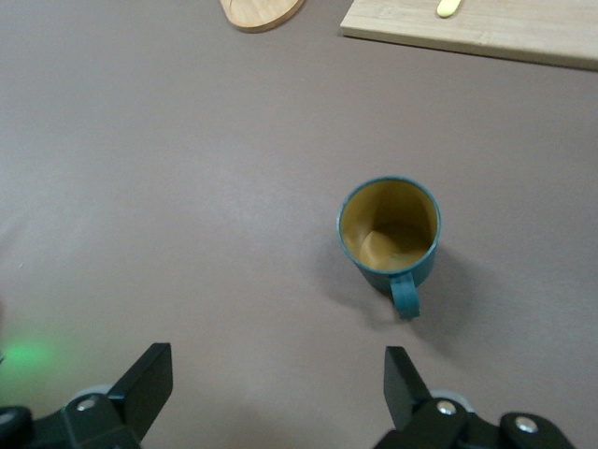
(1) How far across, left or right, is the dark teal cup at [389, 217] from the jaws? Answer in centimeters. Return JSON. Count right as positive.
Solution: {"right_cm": 10}
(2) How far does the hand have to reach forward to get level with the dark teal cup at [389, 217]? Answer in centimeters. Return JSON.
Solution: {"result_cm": 21}
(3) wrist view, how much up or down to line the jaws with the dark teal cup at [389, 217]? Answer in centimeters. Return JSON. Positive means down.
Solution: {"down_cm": -6}
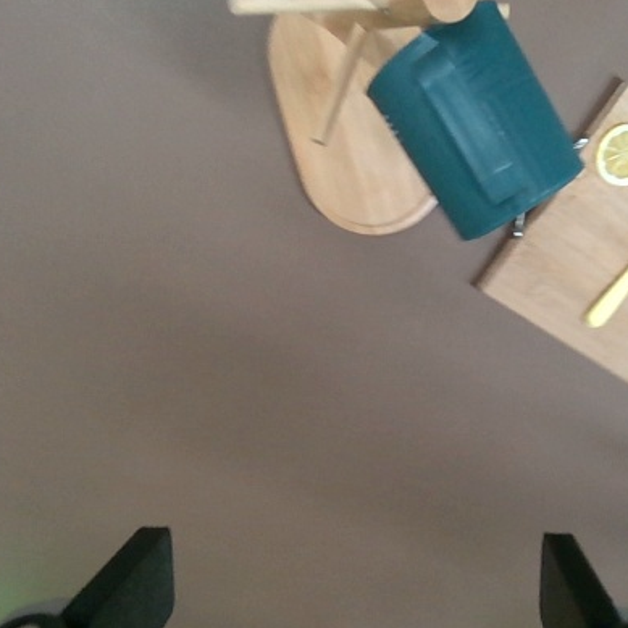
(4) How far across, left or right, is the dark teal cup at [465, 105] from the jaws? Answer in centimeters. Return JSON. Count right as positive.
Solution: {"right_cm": 4}
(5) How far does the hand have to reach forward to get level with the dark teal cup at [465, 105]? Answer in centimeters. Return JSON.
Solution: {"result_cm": 12}
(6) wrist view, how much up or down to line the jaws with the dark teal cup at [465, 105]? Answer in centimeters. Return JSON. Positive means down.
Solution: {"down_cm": -15}
